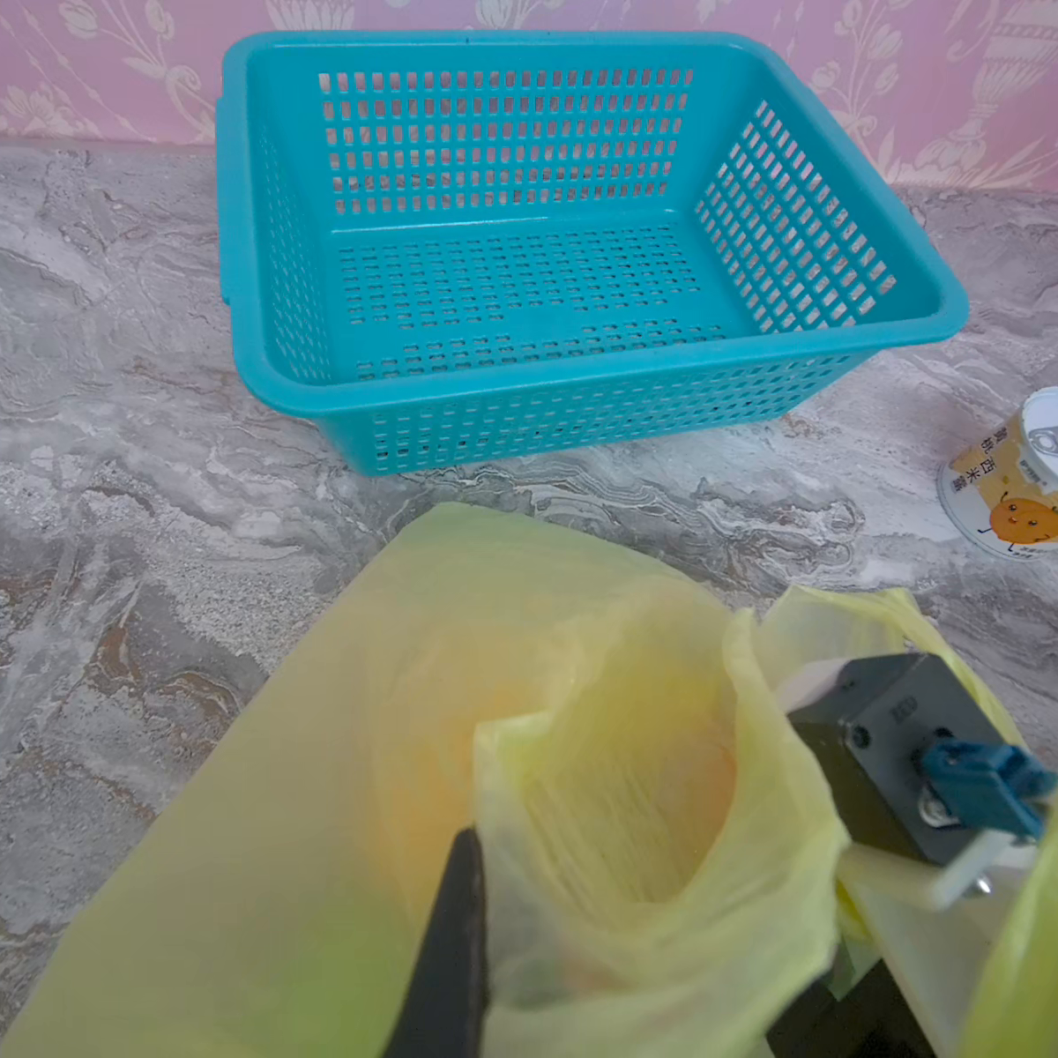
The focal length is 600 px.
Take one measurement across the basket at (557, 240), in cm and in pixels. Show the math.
Actual span ≈ 35.7 cm
Edges: (220, 256), (928, 242)
Span in pixels = √((928 - 220)² + (256 - 242)²) = 708 px
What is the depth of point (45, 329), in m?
0.36
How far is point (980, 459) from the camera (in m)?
0.35
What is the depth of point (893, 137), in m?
0.52
